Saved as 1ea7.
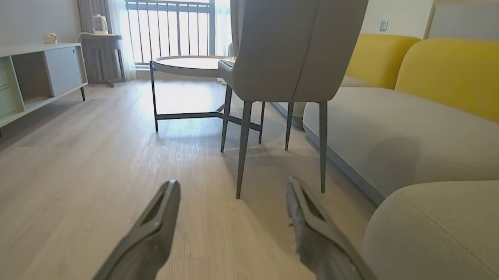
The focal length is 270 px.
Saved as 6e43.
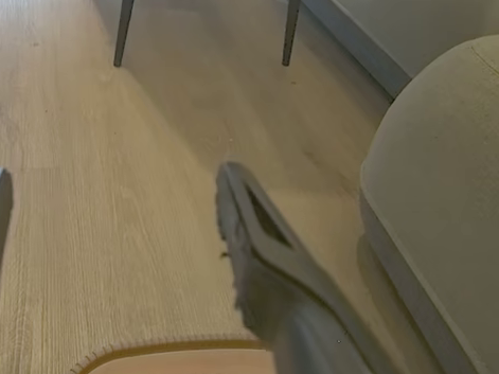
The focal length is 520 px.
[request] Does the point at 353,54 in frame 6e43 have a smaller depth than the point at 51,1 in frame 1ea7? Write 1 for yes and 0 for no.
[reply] 1
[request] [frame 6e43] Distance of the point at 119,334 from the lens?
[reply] ~61 centimetres
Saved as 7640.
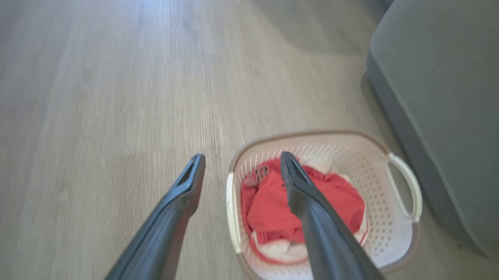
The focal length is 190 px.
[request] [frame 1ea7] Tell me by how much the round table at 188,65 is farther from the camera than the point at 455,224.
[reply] ~104 centimetres
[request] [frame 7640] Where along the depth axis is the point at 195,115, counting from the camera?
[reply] ~54 centimetres
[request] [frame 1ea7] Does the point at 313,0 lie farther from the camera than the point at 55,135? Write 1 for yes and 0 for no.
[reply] 0
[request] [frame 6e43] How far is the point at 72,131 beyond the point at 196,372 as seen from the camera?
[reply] ~36 centimetres
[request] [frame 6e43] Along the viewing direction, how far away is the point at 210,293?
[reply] ~69 centimetres
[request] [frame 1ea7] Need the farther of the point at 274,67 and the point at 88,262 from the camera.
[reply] The point at 274,67
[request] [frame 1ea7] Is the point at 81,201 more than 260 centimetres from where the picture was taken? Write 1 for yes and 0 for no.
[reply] 0
